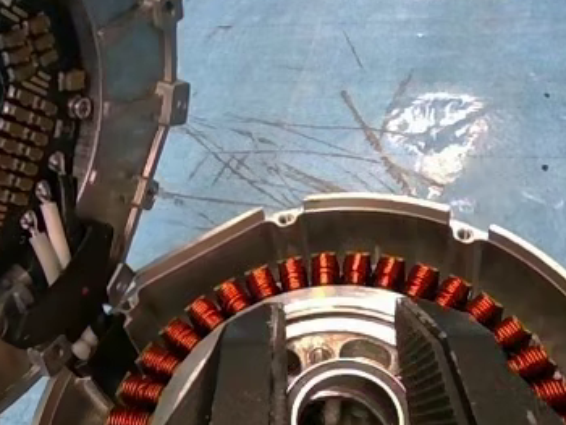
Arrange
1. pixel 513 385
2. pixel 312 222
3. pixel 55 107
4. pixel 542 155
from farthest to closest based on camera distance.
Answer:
pixel 542 155 > pixel 312 222 > pixel 55 107 > pixel 513 385

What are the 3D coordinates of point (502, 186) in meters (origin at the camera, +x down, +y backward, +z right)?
(-0.006, -0.165, 0.057)

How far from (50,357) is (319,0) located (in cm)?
18.8

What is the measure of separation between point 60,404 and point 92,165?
0.040 metres

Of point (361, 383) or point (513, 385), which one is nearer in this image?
point (513, 385)

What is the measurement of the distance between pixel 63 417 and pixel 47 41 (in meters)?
0.060

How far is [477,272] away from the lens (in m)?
0.115

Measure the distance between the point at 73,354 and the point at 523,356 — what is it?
0.075 m

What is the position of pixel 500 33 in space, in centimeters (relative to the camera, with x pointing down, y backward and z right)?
(-5.9, -21.3, 7.2)

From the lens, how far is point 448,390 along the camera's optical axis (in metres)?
0.074

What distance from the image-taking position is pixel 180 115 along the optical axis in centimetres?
11.8

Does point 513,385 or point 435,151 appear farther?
point 435,151

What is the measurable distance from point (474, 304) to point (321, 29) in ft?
0.495

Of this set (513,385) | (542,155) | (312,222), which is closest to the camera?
(513,385)

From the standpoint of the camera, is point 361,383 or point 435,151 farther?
point 435,151

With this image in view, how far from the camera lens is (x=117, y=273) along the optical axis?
11.3 centimetres

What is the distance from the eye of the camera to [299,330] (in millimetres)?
111

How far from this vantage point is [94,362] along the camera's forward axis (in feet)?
0.365

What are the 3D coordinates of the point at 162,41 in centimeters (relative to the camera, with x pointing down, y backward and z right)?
(-2.9, -11.1, -2.0)

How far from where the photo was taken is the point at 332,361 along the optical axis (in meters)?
0.102

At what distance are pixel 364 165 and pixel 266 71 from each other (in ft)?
0.201

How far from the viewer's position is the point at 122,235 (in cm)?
11.4

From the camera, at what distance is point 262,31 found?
24.0cm
